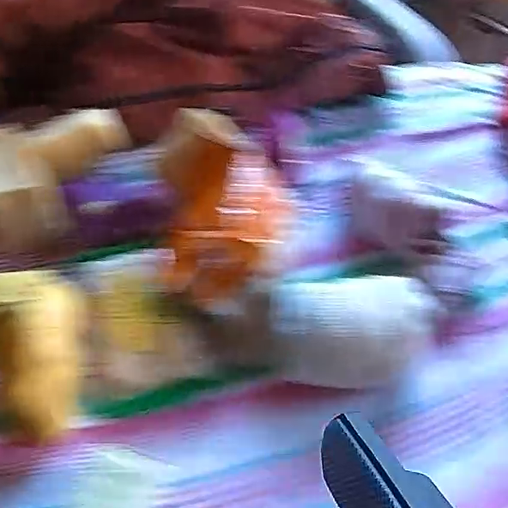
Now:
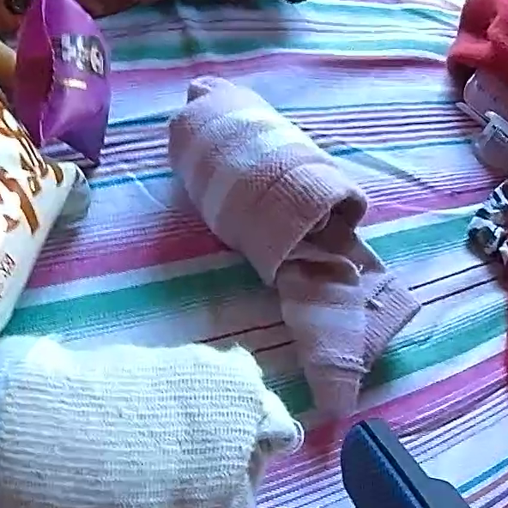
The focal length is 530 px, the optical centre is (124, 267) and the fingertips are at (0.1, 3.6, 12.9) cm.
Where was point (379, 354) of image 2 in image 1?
[468, 289]
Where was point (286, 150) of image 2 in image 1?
[403, 188]
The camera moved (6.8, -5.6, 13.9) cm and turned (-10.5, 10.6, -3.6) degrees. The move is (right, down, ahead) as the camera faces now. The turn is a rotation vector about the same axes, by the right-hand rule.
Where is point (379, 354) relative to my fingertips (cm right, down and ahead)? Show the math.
Match in image 1: (468, 289)
Lens distortion: large, but it mostly cancels out here
Without the rotation = (468, 289) rotated by (10.5, -10.6, 3.6) degrees = (345, 211)
Shift in y = 211 - 354 = -143 px
Pixels from centre = 211 - 267 = -56 px
Depth = (focal length * move down - pixels from centre * move ahead) / shift = (530 * (-5.6) - (-56) * 13.9) / (-143) = (-2968 - (-778.4)) / (-143) = -2189.6 / (-143) = 15.3 cm
Right of the camera ~ 8.1 cm
Down from the camera ~ 2.8 cm
Offset = (right, down, depth) - fingertips = (8.1, 2.8, 15.3) - (0.1, 3.6, 12.9) = (8.0, -0.8, 2.4) cm
Between the fingers? no
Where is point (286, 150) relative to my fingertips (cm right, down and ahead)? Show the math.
Match in image 1: (403, 188)
Lens distortion: too large to triangulate
Estimated depth ~ 16.0 cm
Right of the camera ~ 5.1 cm
Down from the camera ~ -3.7 cm
Offset = (right, down, depth) - fingertips = (5.1, -3.7, 16.0) - (0.1, 3.6, 12.9) = (5.0, -7.3, 3.1) cm
Between the fingers? no
